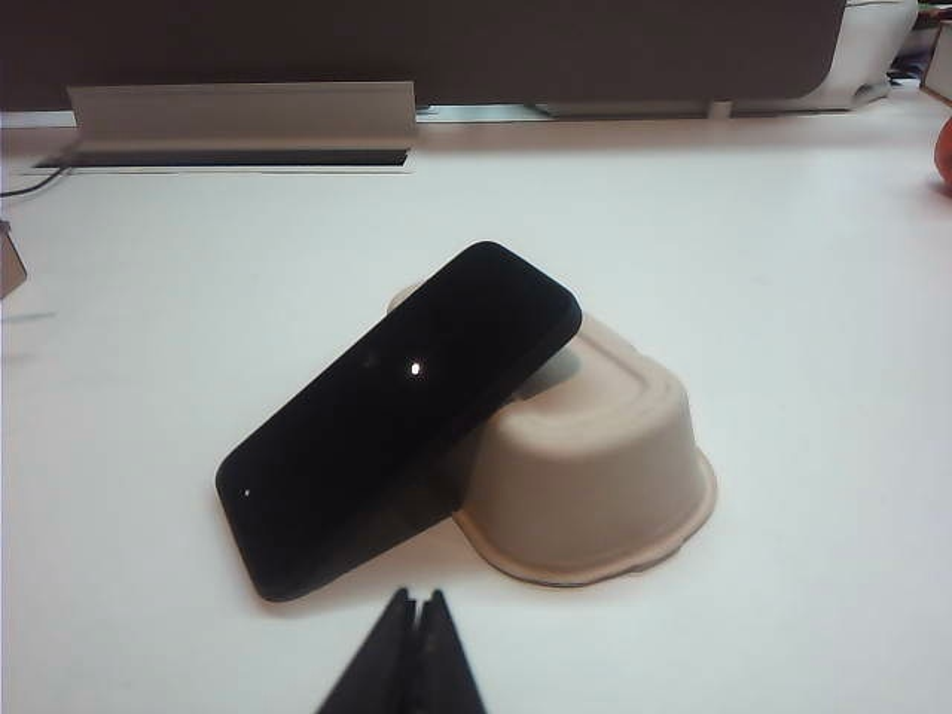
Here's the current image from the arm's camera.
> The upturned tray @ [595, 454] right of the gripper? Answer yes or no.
yes
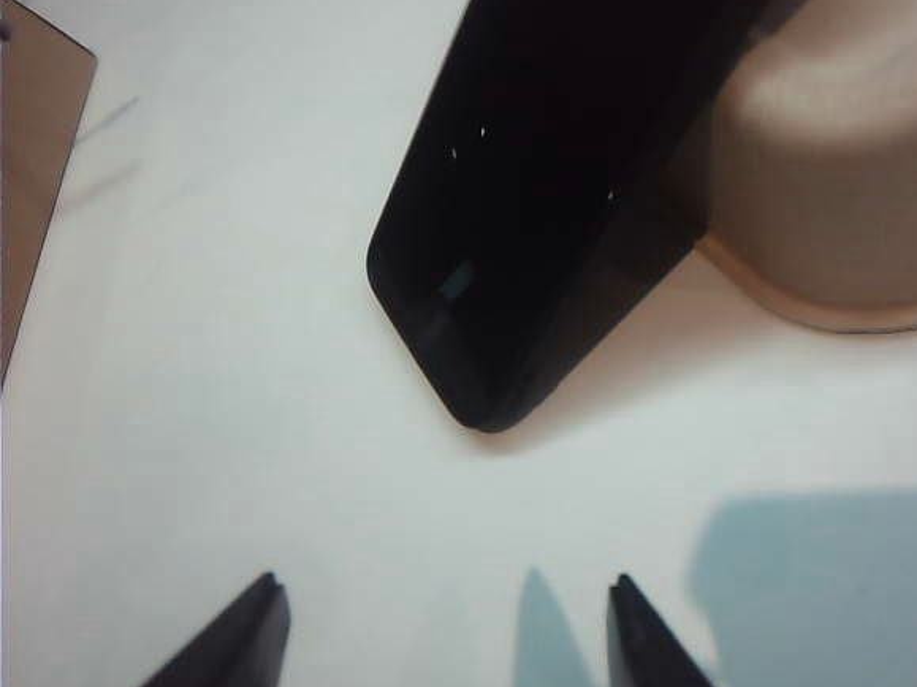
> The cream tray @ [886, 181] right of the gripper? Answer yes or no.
yes
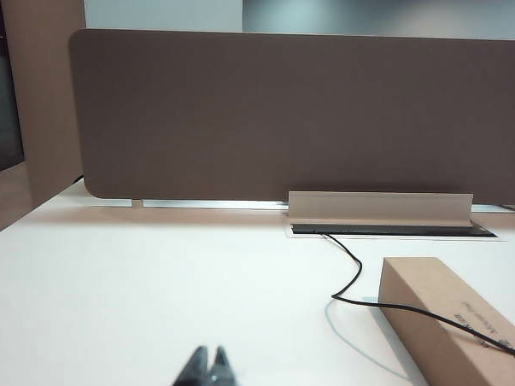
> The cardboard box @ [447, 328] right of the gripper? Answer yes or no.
yes
